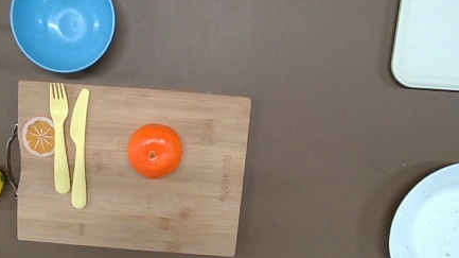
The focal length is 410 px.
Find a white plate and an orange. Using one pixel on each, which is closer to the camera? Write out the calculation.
White plate: at (449, 233), depth ~ 61.7 cm
Orange: at (155, 144), depth ~ 53.6 cm
Comparison: 53.6 < 61.7
Answer: orange
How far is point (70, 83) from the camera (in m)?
0.587
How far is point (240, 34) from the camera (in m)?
0.575
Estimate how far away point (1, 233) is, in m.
0.624
